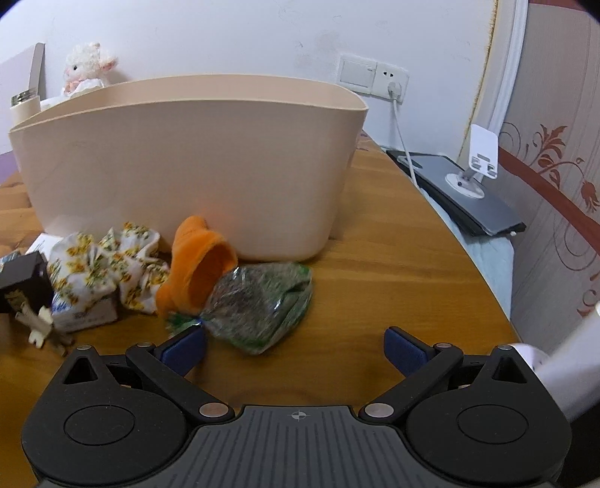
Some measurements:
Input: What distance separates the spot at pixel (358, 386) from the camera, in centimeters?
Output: 14.3 cm
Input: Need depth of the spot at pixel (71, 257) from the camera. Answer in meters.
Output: 0.120 m
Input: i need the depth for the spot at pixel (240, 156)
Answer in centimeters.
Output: 14.0 cm
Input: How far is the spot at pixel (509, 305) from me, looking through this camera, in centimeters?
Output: 46.3 cm
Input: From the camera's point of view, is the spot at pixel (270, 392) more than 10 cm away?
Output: Yes
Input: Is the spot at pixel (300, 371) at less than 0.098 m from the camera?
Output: No
